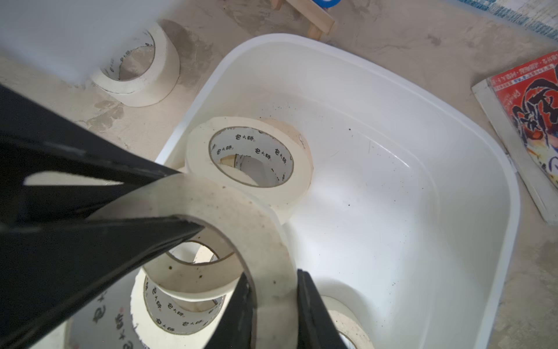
Is the robot's tool lined up with the roll at x=223, y=137, allowing 30 mm of error?

No.

tcp to the large shallow white plastic tub at x=402, y=227 along the approach axis, how far
Measure in millimetres.

~150 mm.

Would the gripper still be short of the roll at x=223, y=137 after advancing 260 mm in the direction it points?

No.

Right or left: which way to slide the gripper toward the large shallow white plastic tub at x=402, y=227?

Right.

